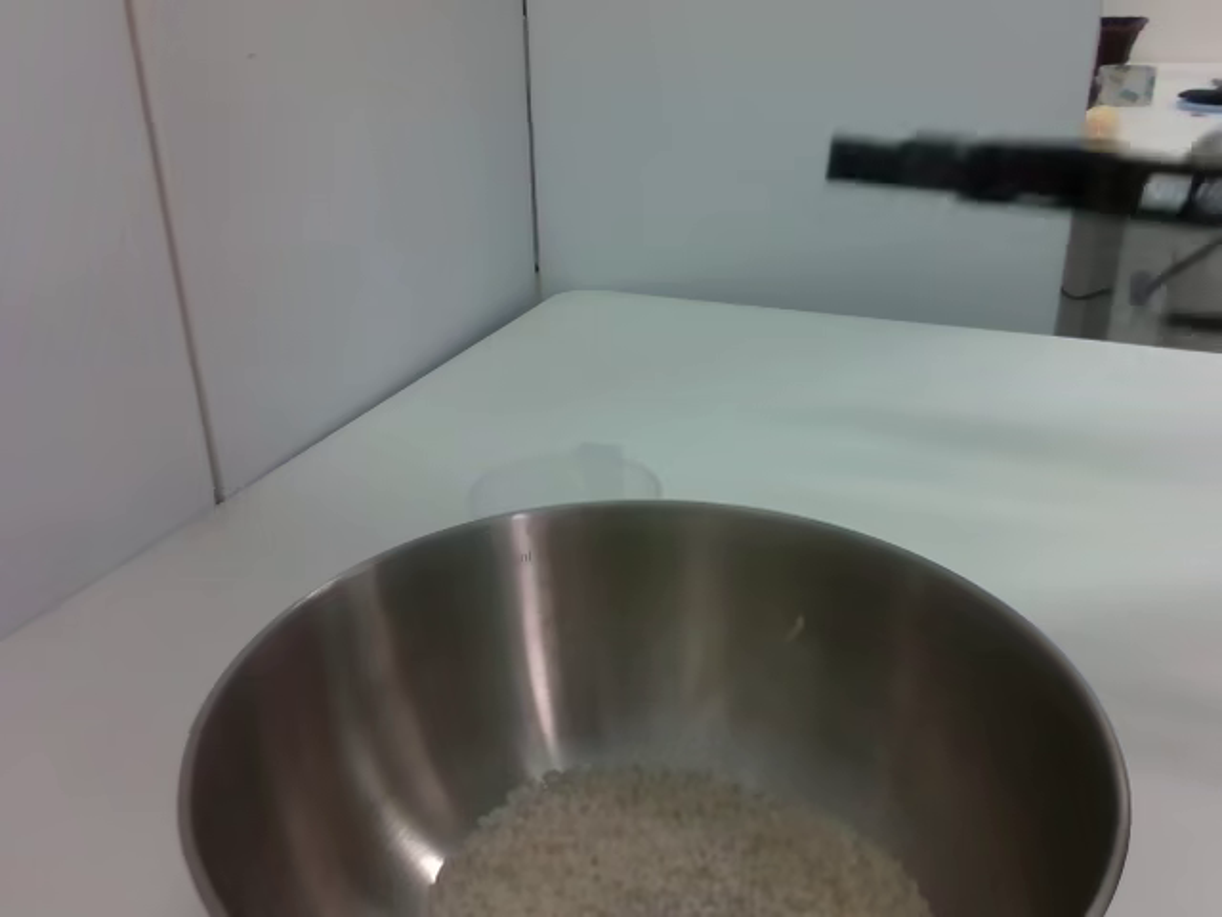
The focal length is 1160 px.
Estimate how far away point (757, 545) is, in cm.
38.8
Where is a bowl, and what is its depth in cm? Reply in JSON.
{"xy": [650, 612], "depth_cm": 39.6}
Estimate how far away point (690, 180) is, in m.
0.859
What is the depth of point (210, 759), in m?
0.277
